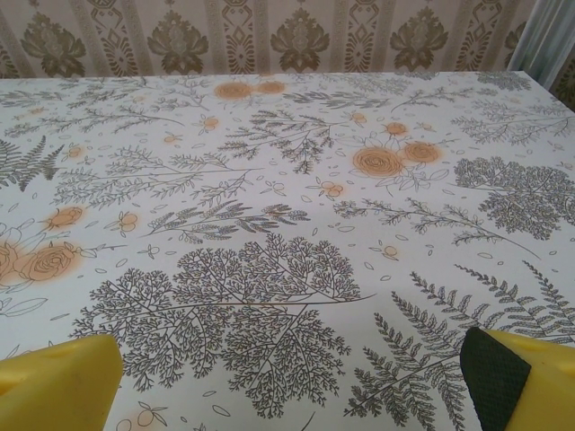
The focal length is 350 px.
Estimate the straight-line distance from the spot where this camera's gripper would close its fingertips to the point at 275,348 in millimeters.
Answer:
90

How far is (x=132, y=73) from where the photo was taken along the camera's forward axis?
41.4 centimetres

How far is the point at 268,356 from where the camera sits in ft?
0.571

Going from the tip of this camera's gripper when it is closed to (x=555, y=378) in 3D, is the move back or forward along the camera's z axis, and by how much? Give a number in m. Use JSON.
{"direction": "back", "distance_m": 0.028}

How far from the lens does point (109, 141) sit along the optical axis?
30.5 centimetres

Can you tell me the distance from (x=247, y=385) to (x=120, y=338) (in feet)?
0.234

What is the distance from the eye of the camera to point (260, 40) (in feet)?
1.304

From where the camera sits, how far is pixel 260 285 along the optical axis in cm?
20.3

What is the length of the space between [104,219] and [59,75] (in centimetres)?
28.1

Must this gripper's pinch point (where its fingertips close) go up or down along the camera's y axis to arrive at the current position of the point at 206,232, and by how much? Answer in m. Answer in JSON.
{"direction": "up", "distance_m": 0.024}

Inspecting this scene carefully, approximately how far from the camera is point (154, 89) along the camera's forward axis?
0.373 m

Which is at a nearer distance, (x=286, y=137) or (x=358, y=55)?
(x=286, y=137)

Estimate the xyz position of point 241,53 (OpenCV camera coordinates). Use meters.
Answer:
(-0.057, -0.188, 0.406)

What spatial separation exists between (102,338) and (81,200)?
202mm

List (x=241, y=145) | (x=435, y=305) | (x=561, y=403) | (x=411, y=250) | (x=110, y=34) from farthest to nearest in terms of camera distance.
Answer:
(x=110, y=34)
(x=241, y=145)
(x=411, y=250)
(x=435, y=305)
(x=561, y=403)

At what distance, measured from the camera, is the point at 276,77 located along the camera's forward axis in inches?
15.47

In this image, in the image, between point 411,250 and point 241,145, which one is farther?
point 241,145

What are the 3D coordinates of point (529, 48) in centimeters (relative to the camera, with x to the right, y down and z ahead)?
(28.4, -19.9, 41.2)

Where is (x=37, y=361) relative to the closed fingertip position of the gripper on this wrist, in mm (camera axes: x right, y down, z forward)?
(-55, -5, -20)

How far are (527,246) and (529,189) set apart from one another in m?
0.062

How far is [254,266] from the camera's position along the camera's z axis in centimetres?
21.3

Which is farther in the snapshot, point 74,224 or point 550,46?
point 550,46

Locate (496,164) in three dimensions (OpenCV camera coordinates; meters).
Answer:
(0.169, -0.041, 0.285)

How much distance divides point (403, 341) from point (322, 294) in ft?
0.160

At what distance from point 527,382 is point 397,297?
0.421 feet

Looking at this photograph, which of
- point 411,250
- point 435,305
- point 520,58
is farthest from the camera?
point 520,58

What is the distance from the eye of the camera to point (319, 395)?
0.161 meters
